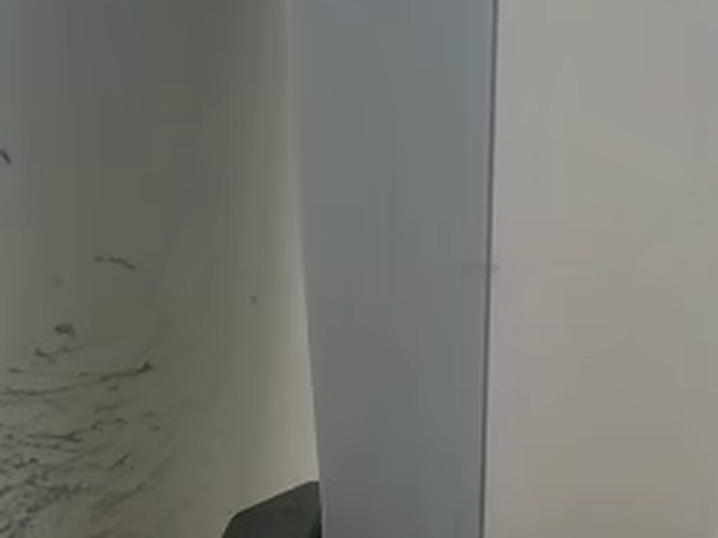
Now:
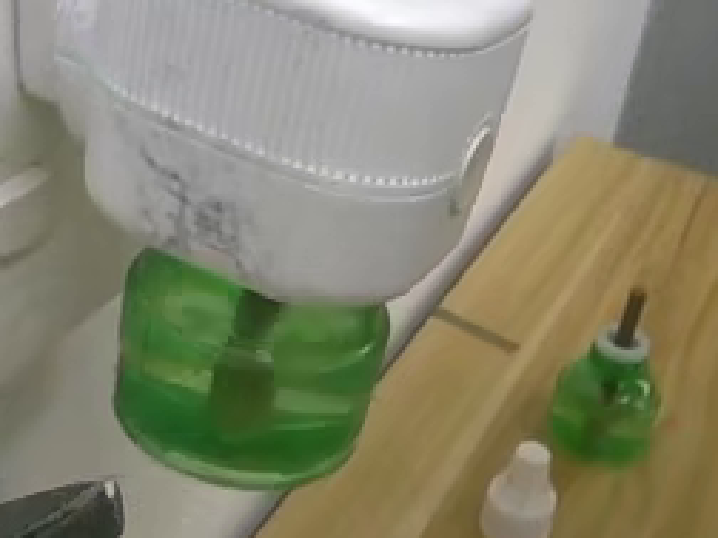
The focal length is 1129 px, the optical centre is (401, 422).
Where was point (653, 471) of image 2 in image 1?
out of view
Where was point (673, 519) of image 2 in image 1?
out of view
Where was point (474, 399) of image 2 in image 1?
out of view
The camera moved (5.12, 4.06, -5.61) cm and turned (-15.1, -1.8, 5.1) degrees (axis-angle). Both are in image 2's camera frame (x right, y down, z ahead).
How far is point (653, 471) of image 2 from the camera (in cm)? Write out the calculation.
Same point in image 1: out of view, so can't triangulate
Depth by eye ≈ 44.8 cm
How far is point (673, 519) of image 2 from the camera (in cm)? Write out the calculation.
Same point in image 1: out of view, so can't triangulate
Depth by eye ≈ 42.9 cm
